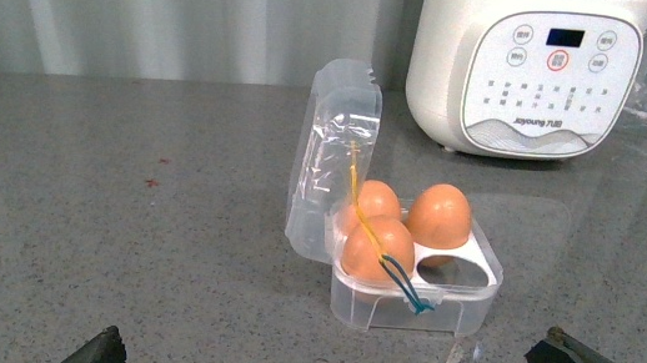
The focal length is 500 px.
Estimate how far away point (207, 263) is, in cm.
34.8
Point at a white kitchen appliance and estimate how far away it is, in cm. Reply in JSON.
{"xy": [535, 21], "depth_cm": 42.6}
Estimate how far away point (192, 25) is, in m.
0.707
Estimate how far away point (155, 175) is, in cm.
46.6
